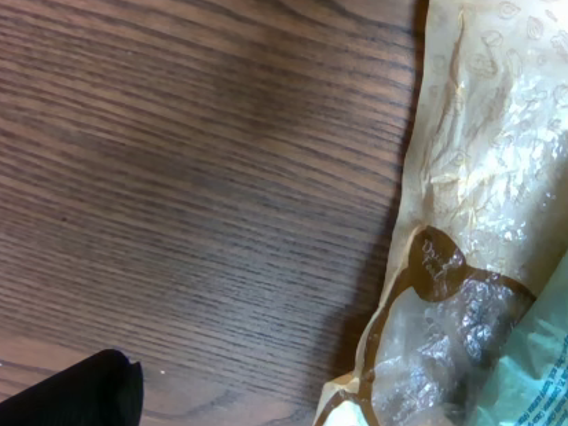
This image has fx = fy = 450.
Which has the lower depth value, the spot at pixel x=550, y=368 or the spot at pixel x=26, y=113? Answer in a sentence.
That's the spot at pixel x=550, y=368.

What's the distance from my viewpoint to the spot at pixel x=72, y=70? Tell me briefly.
Around 0.157 metres.

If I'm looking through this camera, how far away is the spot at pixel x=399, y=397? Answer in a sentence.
It's roughly 0.147 metres from the lens.

